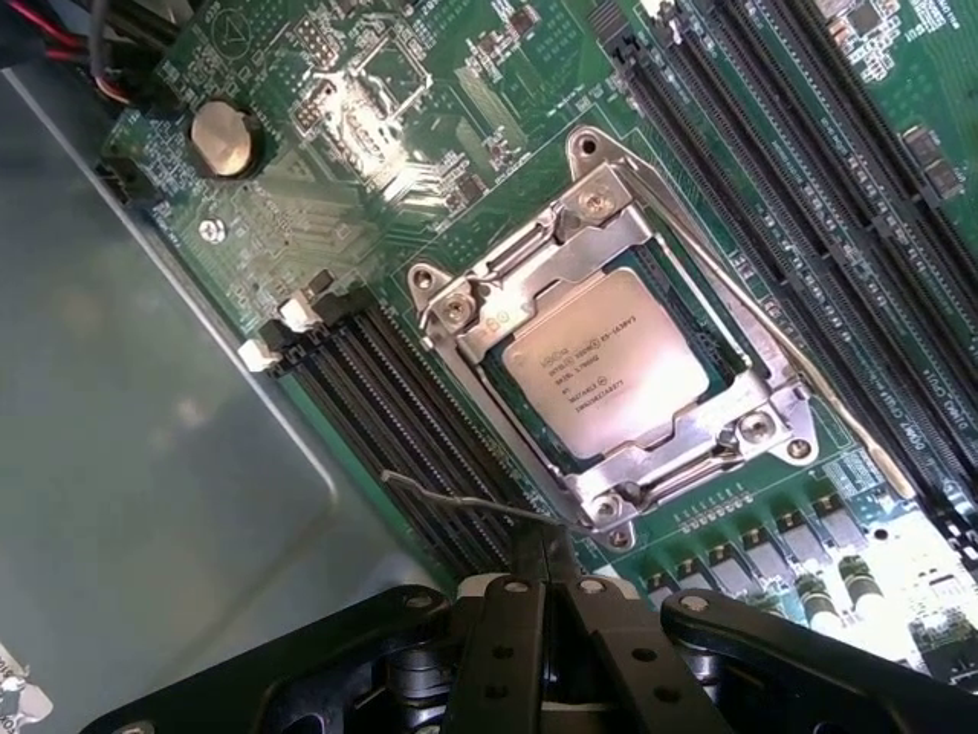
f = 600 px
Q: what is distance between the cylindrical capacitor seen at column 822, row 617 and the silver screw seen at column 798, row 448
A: 1.9 inches
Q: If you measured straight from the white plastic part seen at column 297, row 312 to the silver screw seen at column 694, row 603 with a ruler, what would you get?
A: 4.7 inches
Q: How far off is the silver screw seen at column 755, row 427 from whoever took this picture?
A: 5.9 inches
